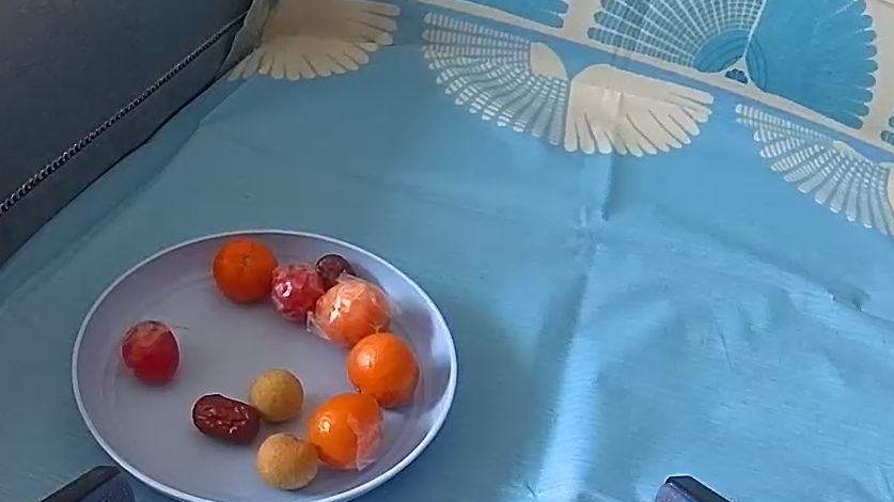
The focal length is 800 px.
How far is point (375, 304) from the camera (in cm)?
42.7
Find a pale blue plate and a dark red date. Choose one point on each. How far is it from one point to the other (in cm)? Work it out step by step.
Pale blue plate: at (143, 425), depth ≈ 38.6 cm
Dark red date: at (232, 421), depth ≈ 37.7 cm
Difference in the image plane ≈ 4.8 cm
Depth difference = 38.6 - 37.7 = 0.9 cm
Total distance = √(difference in the image plane² + depth difference²) = √(4.8² + 0.9²) = 4.9 cm
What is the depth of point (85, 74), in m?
0.507
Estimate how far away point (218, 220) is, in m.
0.513
